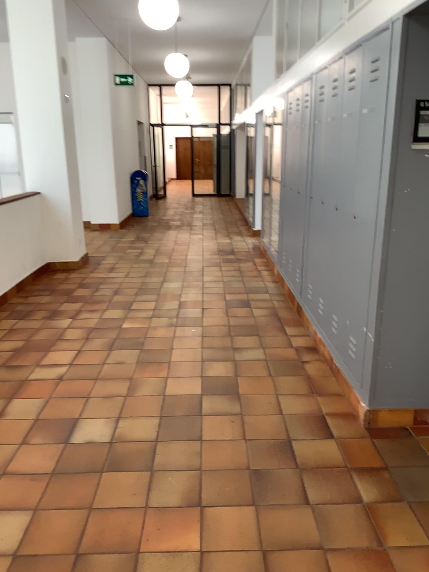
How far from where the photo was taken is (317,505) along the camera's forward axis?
215 cm

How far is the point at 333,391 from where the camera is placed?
10.4ft

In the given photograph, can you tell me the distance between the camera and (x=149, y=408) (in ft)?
9.71

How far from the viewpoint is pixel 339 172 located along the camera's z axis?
3.21 meters

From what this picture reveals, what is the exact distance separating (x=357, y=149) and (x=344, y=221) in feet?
1.59

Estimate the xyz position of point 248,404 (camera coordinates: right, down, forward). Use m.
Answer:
(0.22, 0.79, 3.01)

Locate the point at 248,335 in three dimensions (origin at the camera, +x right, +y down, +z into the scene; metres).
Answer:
(0.30, 0.48, 4.12)

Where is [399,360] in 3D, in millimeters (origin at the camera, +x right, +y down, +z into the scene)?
(1050, 451, 2680)

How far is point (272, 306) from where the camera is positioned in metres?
4.85

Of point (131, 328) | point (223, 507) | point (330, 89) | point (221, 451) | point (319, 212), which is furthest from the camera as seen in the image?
point (131, 328)

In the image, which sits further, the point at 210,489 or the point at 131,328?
the point at 131,328

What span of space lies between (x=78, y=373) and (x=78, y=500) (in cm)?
133

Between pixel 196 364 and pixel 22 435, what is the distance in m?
1.33

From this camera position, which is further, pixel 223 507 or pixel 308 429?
pixel 308 429

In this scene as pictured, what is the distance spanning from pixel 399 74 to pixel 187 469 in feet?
7.22

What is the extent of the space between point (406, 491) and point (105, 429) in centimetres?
162

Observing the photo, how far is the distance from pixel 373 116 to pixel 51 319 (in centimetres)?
332

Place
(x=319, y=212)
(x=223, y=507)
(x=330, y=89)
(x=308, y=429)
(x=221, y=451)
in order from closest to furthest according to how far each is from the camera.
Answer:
(x=223, y=507) < (x=221, y=451) < (x=308, y=429) < (x=330, y=89) < (x=319, y=212)

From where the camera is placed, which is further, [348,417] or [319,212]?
[319,212]

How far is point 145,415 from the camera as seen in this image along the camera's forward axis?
288 cm

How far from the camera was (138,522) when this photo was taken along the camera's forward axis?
2.06 meters

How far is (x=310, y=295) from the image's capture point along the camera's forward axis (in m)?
4.13

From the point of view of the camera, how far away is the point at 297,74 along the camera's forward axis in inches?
180
